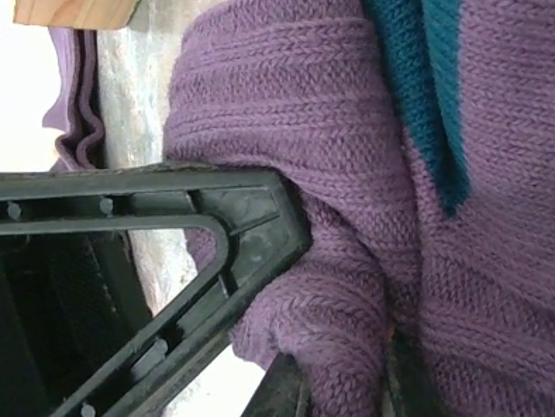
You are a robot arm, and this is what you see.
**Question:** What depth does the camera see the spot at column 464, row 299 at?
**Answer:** roughly 9.0 cm

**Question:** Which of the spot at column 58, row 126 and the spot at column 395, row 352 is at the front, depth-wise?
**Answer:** the spot at column 395, row 352

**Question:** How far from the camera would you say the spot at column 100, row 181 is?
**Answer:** roughly 9.4 cm

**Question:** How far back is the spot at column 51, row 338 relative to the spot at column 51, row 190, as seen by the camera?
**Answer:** roughly 4.6 cm

